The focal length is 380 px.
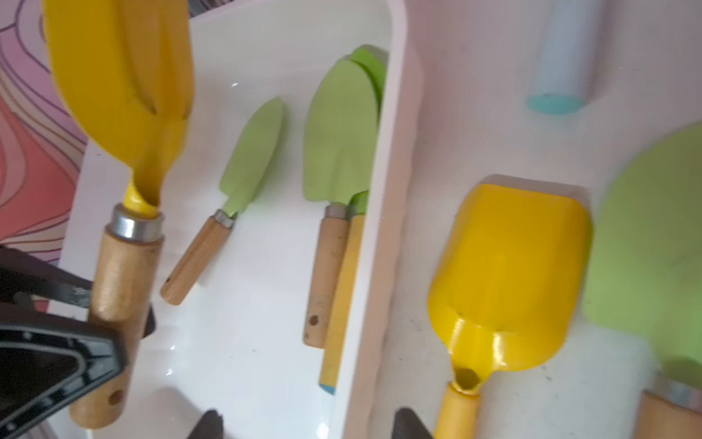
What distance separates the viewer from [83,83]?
11.6 cm

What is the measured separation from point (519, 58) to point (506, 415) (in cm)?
18.8

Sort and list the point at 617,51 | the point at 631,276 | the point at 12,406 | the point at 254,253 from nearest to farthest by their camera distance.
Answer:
the point at 12,406
the point at 631,276
the point at 617,51
the point at 254,253

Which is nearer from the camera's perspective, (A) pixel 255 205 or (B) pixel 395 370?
(B) pixel 395 370

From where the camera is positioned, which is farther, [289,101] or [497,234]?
[289,101]

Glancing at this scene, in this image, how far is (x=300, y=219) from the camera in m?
0.30

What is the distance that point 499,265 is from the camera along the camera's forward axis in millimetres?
206

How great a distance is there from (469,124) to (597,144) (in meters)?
0.07

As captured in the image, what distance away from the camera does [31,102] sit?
507 mm

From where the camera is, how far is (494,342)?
19.4 cm

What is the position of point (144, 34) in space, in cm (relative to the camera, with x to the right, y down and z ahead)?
(-7.4, -6.2, 12.7)

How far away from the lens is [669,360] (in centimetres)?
17.8

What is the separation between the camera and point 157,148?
13.6 cm

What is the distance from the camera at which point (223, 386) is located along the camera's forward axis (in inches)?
12.26

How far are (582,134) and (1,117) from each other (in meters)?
0.68

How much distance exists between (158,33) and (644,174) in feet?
0.74

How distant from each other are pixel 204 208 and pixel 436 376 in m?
0.25

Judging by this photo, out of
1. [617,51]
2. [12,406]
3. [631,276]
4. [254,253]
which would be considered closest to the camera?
[12,406]

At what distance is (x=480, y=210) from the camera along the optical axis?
0.22 m

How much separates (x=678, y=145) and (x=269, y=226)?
0.829 feet

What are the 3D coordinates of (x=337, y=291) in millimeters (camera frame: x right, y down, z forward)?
(-10, 40, 228)

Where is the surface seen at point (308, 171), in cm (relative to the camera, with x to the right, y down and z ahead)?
(-3.5, -3.5, 29.4)

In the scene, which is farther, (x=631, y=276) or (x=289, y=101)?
(x=289, y=101)
